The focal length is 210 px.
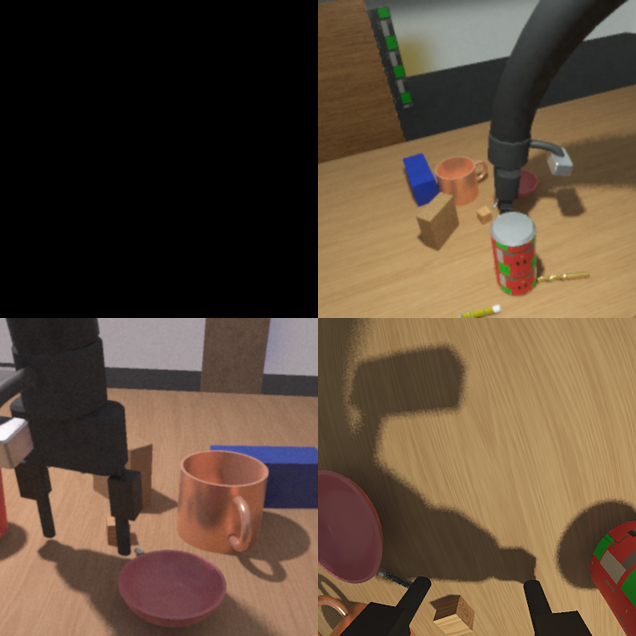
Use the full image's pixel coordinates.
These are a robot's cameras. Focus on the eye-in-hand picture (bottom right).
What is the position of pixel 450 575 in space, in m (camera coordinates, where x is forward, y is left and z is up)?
(0.158, 0.023, -0.078)

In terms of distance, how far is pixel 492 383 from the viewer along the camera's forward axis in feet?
0.436

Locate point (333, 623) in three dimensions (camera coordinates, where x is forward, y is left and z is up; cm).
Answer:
(19.2, 19.6, -18.4)

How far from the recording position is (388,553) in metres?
0.161

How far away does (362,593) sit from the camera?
17.3 centimetres

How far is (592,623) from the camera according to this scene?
0.155m

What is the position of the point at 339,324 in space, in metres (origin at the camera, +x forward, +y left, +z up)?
(0.135, 0.128, 0.140)

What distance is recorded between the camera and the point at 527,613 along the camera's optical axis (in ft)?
0.518

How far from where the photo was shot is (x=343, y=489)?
0.149m

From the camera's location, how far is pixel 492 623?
0.163m

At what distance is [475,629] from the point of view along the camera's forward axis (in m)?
0.166

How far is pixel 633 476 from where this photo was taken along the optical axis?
0.131 metres
